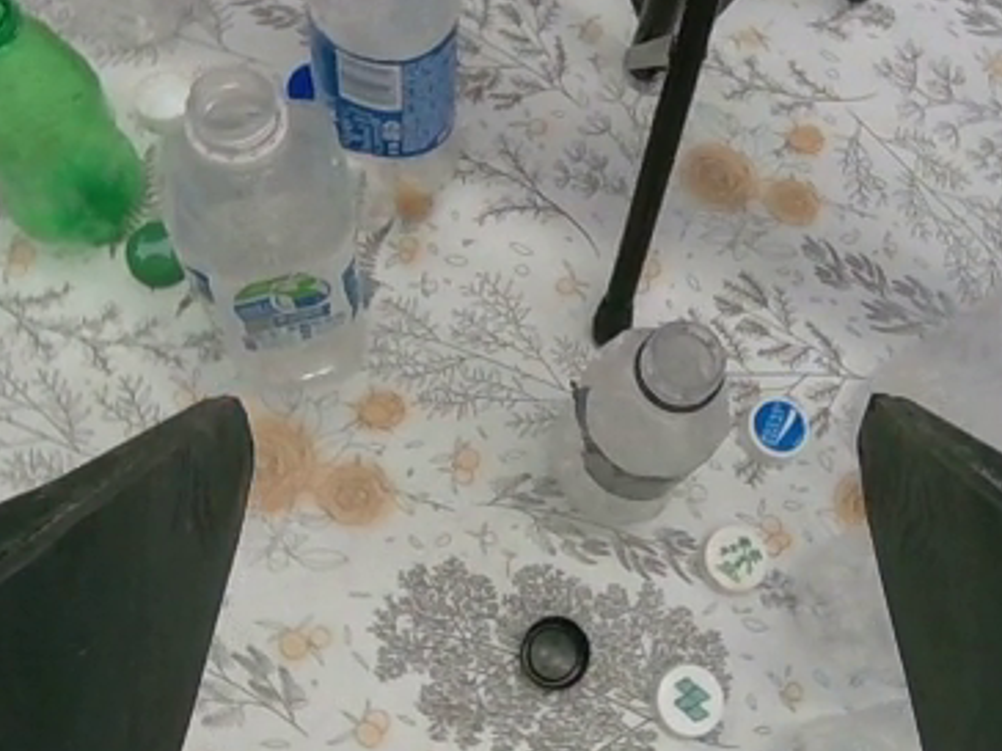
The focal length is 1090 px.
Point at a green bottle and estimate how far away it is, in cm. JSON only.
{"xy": [23, 105], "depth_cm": 40.1}
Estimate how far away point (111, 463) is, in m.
0.11
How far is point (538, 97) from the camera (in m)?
0.57
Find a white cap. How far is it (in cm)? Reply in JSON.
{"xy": [689, 697], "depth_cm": 45.0}
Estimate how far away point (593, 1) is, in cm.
59.6
